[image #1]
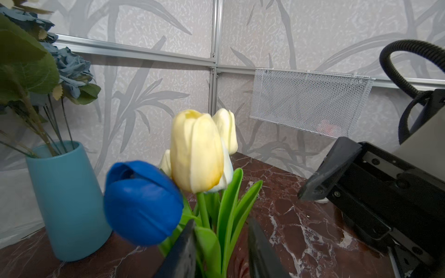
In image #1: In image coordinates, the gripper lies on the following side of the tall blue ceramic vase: right.
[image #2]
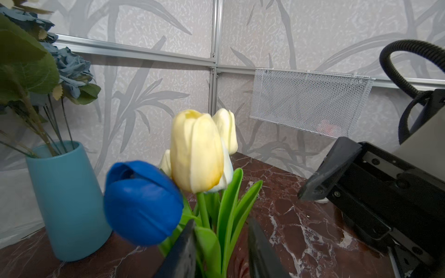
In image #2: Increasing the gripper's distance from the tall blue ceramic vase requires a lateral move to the right.
